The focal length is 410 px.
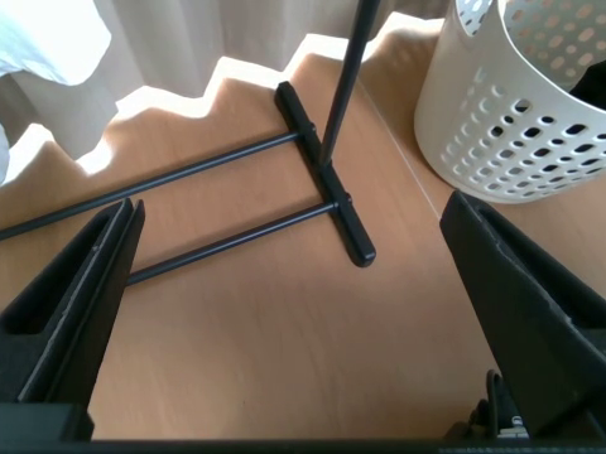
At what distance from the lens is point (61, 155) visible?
30.97 inches

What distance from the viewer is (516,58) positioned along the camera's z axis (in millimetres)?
509

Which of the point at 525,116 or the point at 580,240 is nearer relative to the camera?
the point at 525,116

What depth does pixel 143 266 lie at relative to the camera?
0.722 meters

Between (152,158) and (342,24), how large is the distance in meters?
0.494

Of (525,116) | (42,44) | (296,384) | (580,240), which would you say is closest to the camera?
(42,44)

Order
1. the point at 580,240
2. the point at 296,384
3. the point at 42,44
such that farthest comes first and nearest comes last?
the point at 580,240, the point at 296,384, the point at 42,44

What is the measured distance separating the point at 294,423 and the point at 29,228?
0.582m

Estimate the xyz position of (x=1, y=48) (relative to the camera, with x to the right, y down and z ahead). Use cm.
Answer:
(-31.3, -18.7, 39.9)

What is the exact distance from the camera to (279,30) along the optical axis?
29.97 inches

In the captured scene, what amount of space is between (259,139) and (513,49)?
474 millimetres

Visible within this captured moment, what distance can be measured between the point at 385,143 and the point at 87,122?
1.874 feet

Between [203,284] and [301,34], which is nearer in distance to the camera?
[203,284]

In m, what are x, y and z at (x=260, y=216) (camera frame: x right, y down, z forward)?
(-0.080, -0.021, 0.776)

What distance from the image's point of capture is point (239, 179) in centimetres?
80.1

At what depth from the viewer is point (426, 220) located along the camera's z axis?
0.801 metres

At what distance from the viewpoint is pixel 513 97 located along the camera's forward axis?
55.6 cm

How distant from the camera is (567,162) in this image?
24.42 inches

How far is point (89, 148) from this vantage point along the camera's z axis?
2.425 feet

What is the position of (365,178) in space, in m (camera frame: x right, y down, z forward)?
(0.120, -0.096, 0.824)

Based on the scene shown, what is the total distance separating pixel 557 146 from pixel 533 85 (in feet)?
0.374

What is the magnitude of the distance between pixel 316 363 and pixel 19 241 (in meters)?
0.584
